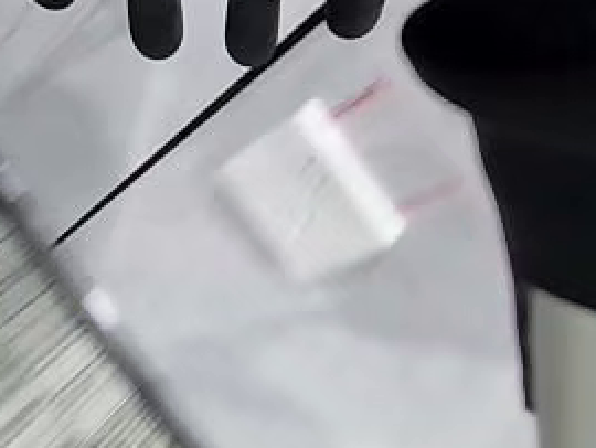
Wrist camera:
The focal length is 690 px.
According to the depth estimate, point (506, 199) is 70 millimeters from the camera.
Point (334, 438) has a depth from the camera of 522 millimeters.
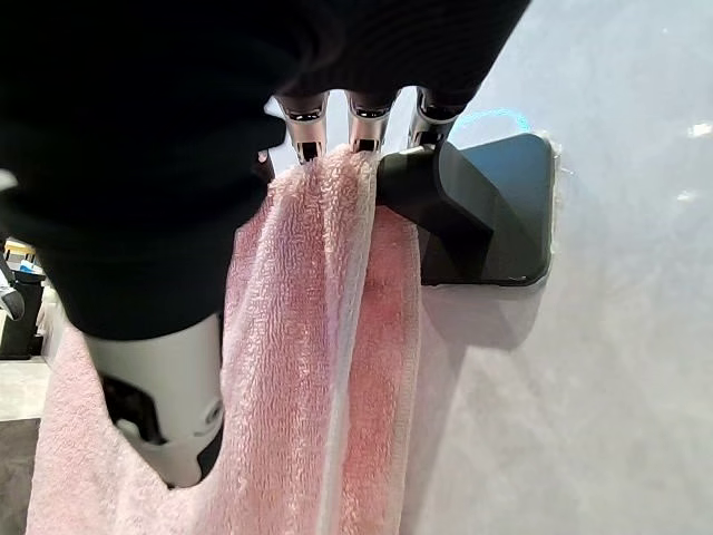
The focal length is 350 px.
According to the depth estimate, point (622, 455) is 161 millimeters from the camera.
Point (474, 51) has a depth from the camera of 72 millimeters.
